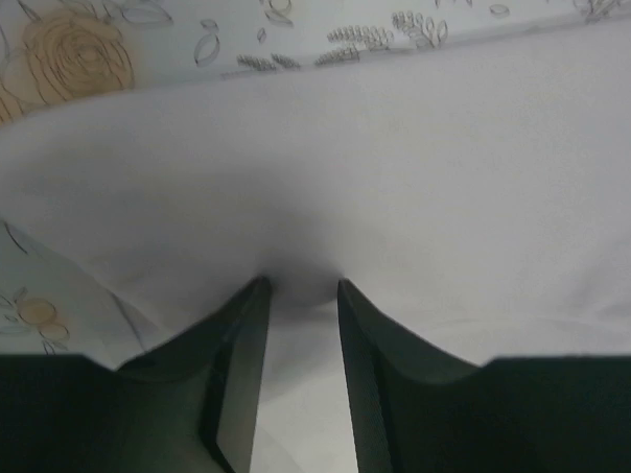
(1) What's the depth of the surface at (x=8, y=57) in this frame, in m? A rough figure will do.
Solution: 0.10 metres
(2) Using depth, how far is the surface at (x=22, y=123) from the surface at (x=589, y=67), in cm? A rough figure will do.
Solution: 17 centimetres
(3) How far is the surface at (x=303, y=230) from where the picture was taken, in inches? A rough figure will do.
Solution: 6 inches
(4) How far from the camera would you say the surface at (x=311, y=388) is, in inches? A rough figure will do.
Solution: 7 inches
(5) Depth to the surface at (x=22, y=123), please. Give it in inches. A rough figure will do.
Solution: 4 inches
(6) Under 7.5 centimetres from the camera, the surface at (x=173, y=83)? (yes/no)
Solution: no
